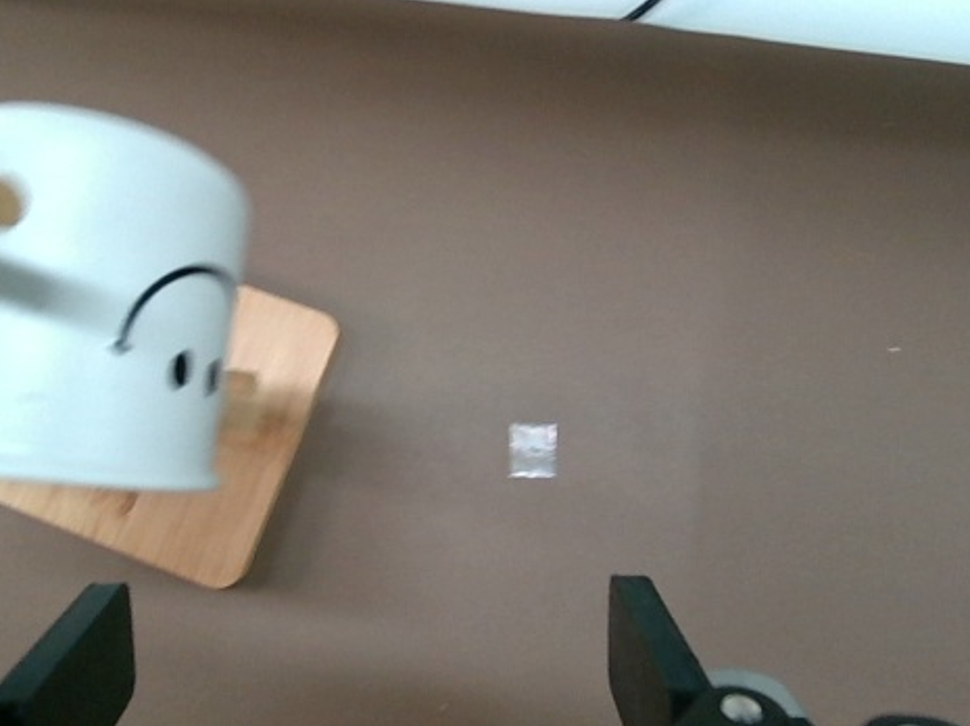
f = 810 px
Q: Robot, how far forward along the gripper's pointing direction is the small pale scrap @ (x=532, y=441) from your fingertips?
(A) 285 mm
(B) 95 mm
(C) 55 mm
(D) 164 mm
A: A
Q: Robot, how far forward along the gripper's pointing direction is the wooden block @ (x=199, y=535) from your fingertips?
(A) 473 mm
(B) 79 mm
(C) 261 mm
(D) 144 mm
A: C
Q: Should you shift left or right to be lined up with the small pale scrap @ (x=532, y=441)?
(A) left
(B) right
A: B
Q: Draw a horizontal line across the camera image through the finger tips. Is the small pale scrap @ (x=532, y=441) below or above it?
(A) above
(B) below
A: A
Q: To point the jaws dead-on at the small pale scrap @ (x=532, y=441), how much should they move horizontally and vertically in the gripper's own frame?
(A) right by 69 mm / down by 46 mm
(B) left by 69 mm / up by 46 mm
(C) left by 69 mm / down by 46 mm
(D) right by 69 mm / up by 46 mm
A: A
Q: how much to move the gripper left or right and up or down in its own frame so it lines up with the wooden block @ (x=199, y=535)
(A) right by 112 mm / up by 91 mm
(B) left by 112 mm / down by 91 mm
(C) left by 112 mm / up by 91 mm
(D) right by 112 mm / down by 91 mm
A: B
